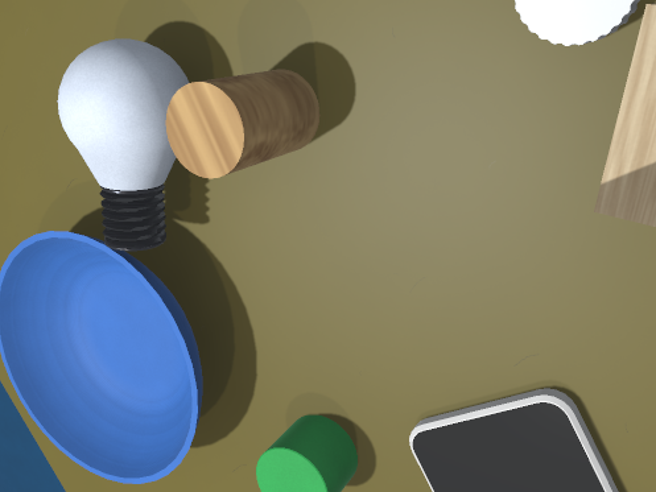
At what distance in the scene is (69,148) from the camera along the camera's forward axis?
33.6 cm

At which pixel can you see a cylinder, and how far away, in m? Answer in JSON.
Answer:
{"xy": [240, 120], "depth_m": 0.223}

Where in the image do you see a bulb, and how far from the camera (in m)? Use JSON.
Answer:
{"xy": [124, 133], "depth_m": 0.255}

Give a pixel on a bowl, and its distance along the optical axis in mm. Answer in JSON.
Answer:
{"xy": [99, 355], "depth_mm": 364}

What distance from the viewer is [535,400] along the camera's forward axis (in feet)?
0.817

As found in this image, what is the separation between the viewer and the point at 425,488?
29.4 centimetres

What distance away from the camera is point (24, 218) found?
0.367 meters

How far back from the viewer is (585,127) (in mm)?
220

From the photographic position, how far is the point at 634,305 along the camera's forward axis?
23.0 centimetres

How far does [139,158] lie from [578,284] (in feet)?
0.545

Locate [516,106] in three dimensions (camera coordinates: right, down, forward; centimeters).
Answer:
(6.3, -4.6, 22.8)

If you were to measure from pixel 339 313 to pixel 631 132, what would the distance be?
15.0cm

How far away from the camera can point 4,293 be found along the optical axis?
13.52 inches

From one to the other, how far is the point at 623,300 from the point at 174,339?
20.1 centimetres

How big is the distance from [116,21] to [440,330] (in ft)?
0.617

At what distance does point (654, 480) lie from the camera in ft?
0.803

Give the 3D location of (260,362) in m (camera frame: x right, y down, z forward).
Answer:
(-0.030, 0.052, 0.317)
